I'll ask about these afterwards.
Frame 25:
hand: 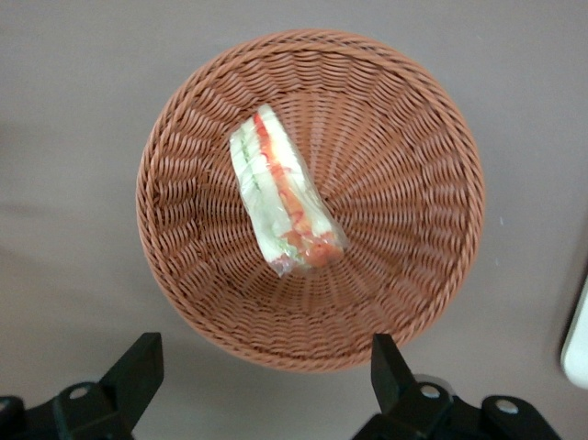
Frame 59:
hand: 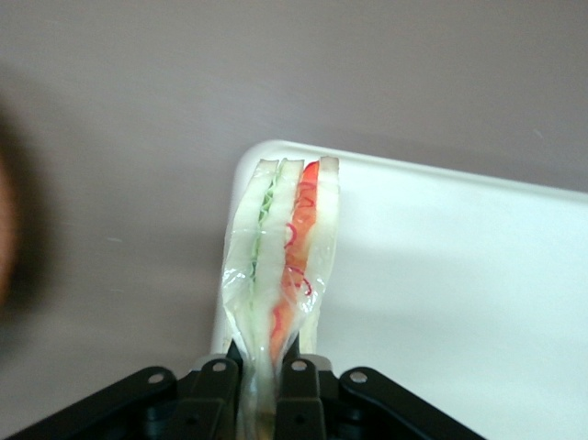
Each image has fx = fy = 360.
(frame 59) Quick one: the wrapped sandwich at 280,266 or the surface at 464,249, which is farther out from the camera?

the surface at 464,249

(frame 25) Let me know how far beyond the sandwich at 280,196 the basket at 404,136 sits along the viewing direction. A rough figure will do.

8 centimetres

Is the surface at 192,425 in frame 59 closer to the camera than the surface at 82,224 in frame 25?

yes

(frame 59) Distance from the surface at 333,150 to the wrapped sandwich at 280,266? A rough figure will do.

17 centimetres

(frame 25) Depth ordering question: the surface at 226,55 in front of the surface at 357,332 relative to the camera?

yes

